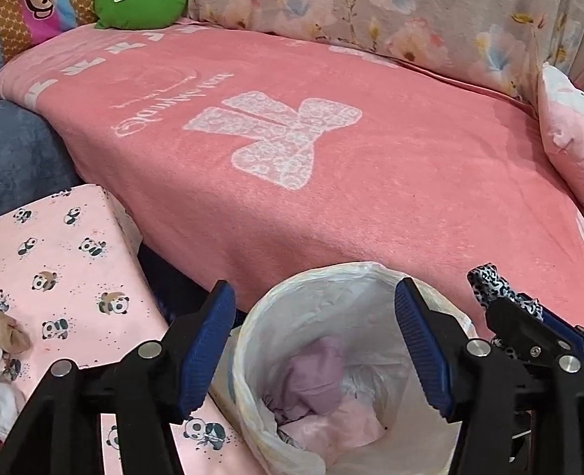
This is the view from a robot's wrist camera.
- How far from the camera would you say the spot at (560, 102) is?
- The depth is 17.5 inches.
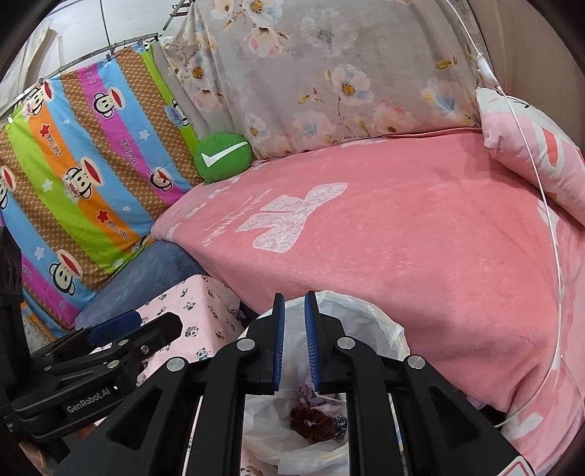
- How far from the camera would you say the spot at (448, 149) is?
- The depth is 19.0 inches.
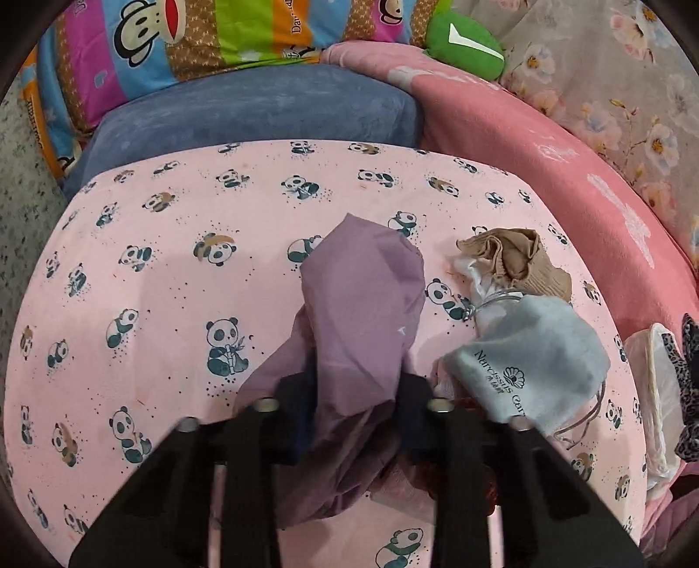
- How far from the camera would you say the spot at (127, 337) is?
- The depth is 5.0 inches.
